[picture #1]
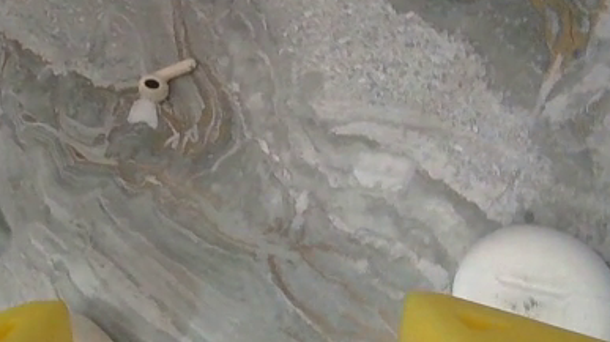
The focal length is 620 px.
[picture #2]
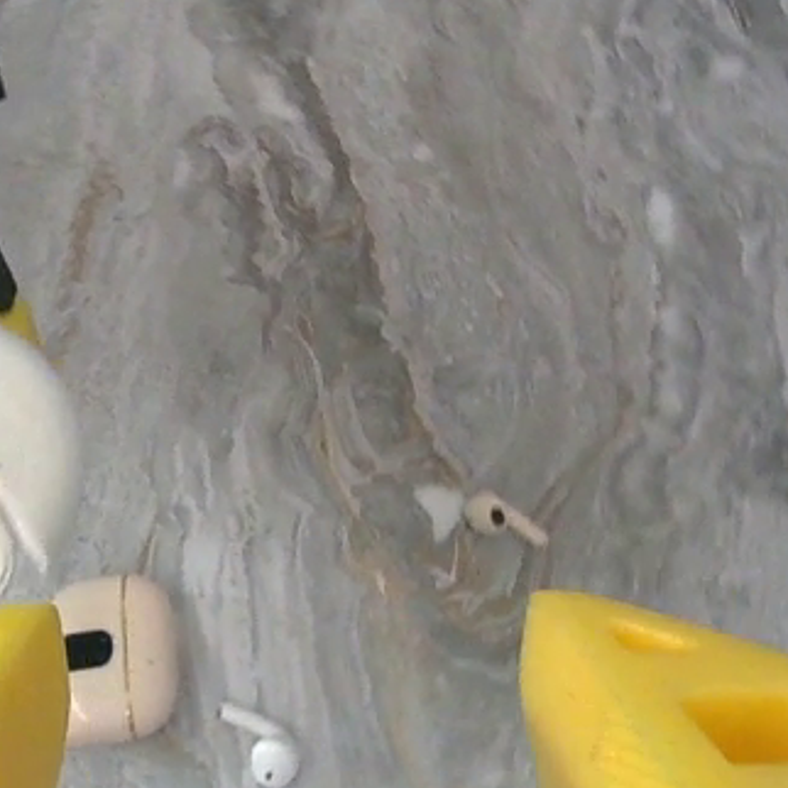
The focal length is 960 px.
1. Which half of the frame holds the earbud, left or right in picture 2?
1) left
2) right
1
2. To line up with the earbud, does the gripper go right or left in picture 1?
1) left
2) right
1
